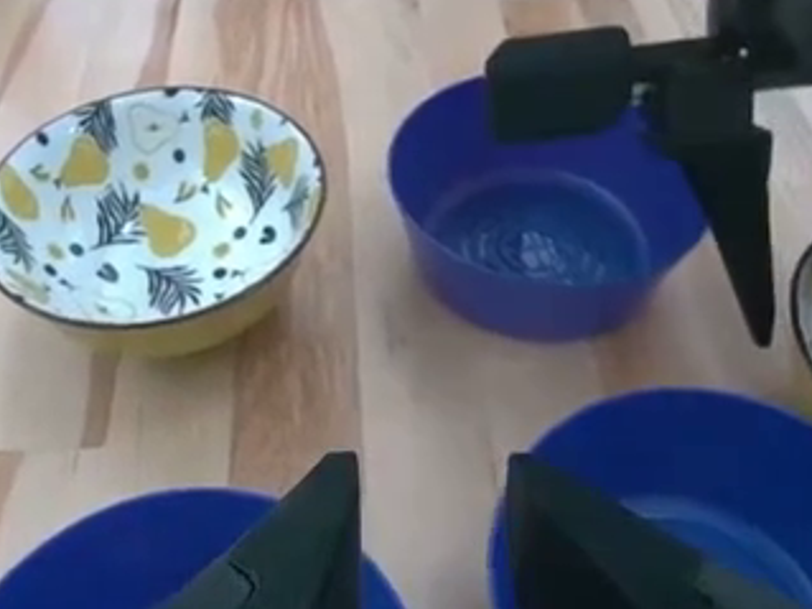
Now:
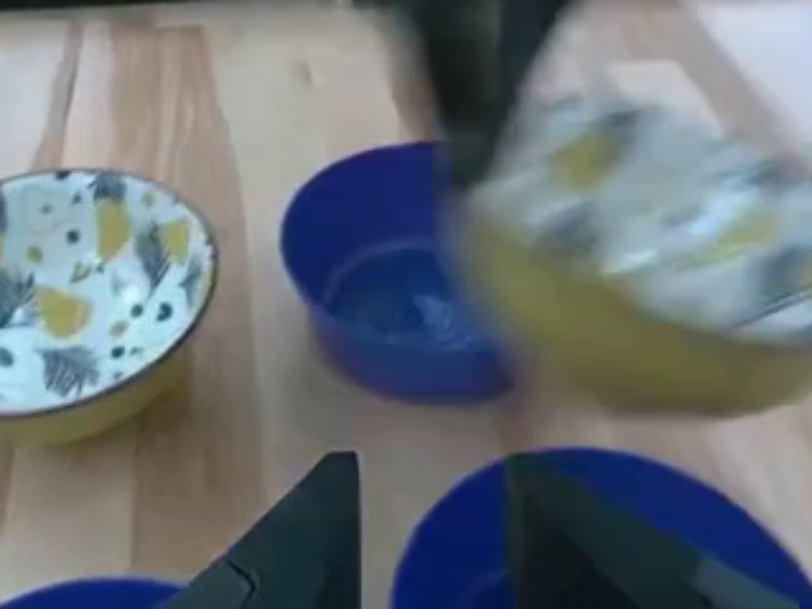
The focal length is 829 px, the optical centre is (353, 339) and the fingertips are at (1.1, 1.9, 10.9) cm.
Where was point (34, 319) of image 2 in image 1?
[139, 237]
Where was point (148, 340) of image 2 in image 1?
[251, 262]
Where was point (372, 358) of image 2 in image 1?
[476, 289]
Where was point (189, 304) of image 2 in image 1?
[293, 228]
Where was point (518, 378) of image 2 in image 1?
[625, 317]
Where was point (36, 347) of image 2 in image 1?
[141, 264]
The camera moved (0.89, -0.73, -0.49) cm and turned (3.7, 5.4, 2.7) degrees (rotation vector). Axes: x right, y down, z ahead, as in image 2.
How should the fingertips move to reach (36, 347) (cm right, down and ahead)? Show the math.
Same point in image 1: (141, 264)
Lens distortion: small
With the camera's turn undone = (141, 264) rotated by (-3.7, -5.4, -2.7) degrees = (54, 329)
Disparity in x = 54 - 36 = 18 px
Pixels from centre = 54 - 353 = -299 px
Depth = (focal length · move right - pixels from centre · move ahead) / disparity = (829 · 0.89 - (-299) · (-0.49)) / 18 = (737.81 - 146.51) / 18 = 591.3 / 18 = 32.8 cm
Right of the camera = (x - centre x) · depth / focal length = (36 - 353) · 32.8 / 829 = -12.5 cm
Down from the camera = (y - centre y) · depth / focal length = (347 - 339) · 32.8 / 829 = 0.3 cm
From the fingertips = (right, down, depth) - fingertips = (-12.5, 0.3, 32.8) - (1.1, 1.9, 10.9) = (-13.6, -1.6, 21.9) cm
Between the fingers? no
